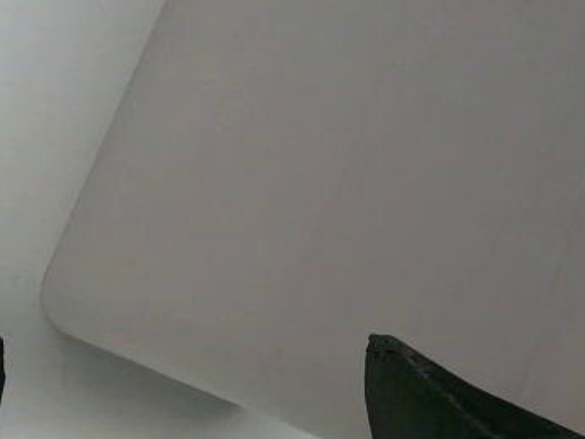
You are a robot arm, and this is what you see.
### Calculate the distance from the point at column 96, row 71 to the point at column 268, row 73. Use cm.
10.2

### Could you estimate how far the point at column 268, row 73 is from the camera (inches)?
11.0

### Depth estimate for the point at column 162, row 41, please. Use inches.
13.5

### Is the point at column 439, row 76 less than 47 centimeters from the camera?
yes

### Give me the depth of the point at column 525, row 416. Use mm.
99

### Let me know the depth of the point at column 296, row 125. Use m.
0.256

